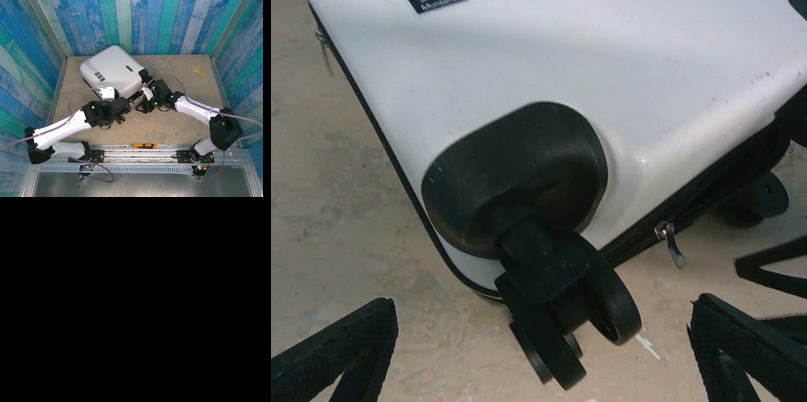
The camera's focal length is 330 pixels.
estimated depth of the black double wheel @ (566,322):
13.4cm
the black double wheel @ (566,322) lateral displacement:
right: 1.0cm
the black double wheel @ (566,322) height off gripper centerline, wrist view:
down: 3.2cm
